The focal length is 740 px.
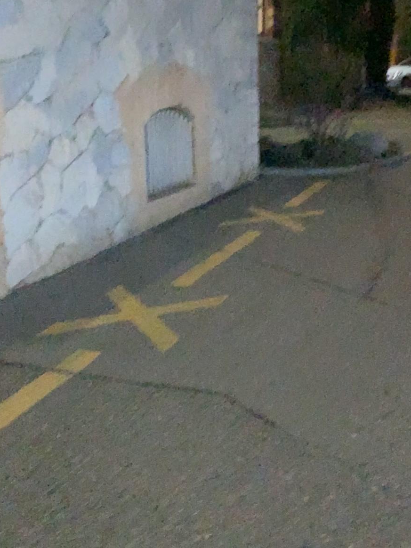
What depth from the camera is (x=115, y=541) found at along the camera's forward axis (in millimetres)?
2419

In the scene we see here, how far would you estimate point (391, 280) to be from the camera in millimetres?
4945

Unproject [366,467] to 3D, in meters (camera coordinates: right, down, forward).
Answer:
(0.61, 0.74, 2.82)

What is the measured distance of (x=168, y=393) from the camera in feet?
11.5

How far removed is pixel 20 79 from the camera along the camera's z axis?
15.8 feet

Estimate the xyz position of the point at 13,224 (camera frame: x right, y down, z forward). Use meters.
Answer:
(-1.26, -0.33, 4.94)

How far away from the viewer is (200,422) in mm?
3220

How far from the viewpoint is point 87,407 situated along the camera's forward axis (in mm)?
3356

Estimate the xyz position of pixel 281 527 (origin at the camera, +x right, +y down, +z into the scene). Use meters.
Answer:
(0.25, 0.85, 2.48)

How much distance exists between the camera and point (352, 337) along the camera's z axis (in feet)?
13.5

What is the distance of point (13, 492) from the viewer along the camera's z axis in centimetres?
270

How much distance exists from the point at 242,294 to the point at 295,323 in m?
0.55

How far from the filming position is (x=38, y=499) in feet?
8.72
